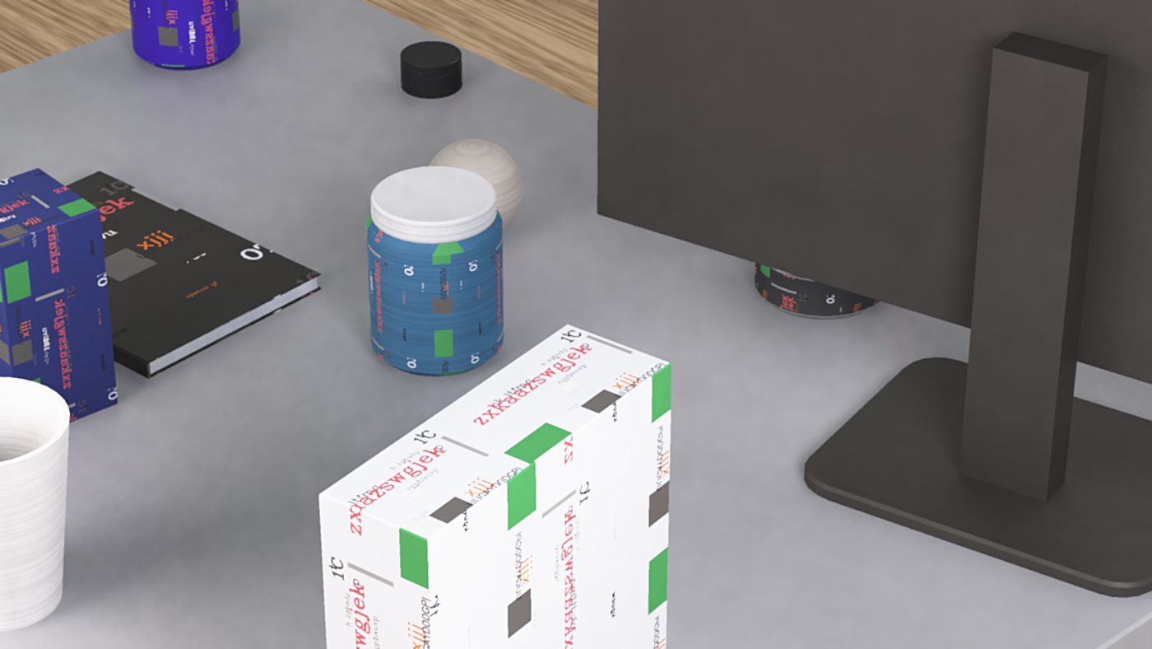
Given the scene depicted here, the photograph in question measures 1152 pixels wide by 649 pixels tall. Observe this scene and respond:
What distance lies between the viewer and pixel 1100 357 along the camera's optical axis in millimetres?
1651

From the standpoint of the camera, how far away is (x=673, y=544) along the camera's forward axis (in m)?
1.662

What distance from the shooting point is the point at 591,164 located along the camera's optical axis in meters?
2.063

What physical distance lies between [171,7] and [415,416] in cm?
51.7

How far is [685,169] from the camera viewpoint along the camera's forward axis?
1757mm

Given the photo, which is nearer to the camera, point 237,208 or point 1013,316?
point 1013,316

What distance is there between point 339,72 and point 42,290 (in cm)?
51.9

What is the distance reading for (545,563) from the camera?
1.350 m

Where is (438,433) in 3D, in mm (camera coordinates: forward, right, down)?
(1335, -62, 49)

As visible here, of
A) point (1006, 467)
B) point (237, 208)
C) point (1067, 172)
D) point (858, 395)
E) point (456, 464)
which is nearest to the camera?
point (456, 464)

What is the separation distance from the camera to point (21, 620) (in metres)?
1.591

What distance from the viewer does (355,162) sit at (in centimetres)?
206.5

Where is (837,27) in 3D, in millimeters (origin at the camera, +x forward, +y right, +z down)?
(1653, 146, -166)

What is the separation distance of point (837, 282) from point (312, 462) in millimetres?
326

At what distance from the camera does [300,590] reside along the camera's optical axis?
1624 millimetres

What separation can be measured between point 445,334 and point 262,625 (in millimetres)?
270

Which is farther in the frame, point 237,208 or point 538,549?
point 237,208
